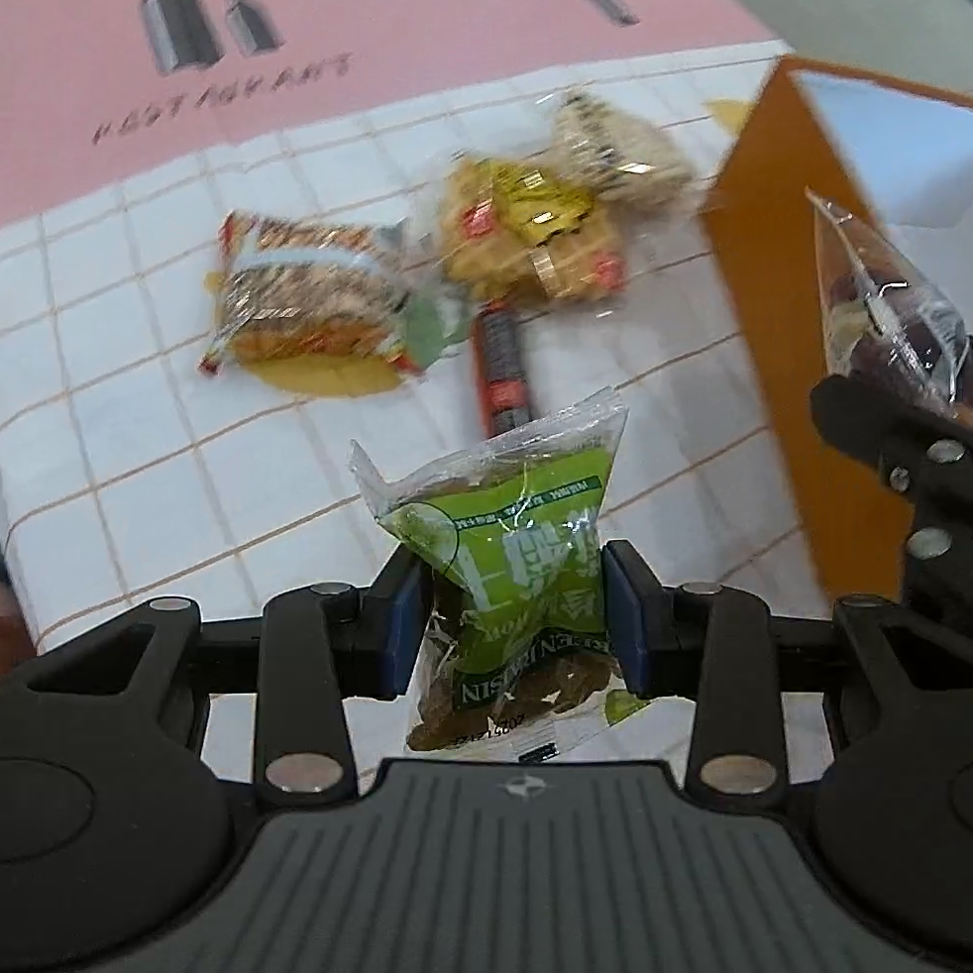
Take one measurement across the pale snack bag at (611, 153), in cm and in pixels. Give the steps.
Physical size ~ 7.9 cm
Opposite edges: (552, 124), (688, 190)
Size in pixels = sqrt((688 - 552)**2 + (190 - 124)**2) = 151 px
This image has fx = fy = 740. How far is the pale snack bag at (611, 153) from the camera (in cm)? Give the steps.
Distance = focal length * physical size / size in pixels = 740 * 7.9 / 151 = 38.7 cm
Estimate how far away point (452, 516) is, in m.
0.132
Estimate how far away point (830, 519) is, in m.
0.290
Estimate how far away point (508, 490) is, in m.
0.137
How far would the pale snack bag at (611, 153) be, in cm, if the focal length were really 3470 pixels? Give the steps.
Distance = focal length * physical size / size in pixels = 3470 * 7.9 / 151 = 181.5 cm
